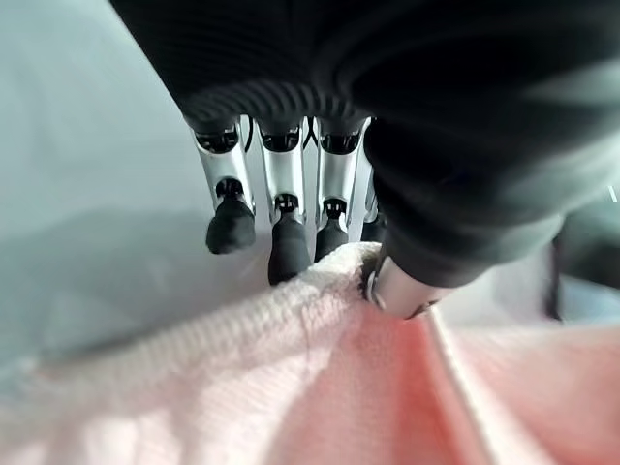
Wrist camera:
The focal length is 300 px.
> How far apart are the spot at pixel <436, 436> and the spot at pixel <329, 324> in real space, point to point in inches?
Straight-line distance, the spot at pixel <436, 436> to the spot at pixel <329, 324>: 2.7 in.
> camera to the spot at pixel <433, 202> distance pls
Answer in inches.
Measured from the camera, the spot at pixel <433, 202> is 2.5 in away.
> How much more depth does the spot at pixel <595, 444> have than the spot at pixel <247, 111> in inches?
From the camera, the spot at pixel <595, 444> is more distant than the spot at pixel <247, 111> by 2.2 in.
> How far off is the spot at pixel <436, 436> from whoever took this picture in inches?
From the viewpoint of this photo, the spot at pixel <436, 436> is 5.4 in away.
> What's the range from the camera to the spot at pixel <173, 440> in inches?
The spot at pixel <173, 440> is at a depth of 5.6 in.
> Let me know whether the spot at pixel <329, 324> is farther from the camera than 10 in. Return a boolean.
False
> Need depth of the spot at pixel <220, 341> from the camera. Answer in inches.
The estimated depth of the spot at pixel <220, 341> from the camera is 6.0 in.
